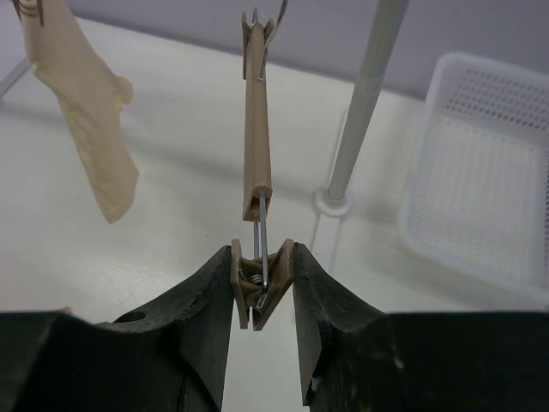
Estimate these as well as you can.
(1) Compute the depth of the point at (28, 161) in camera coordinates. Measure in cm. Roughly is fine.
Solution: 54
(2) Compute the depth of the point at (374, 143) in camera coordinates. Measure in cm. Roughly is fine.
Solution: 58
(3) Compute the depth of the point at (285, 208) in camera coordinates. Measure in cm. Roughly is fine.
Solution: 52
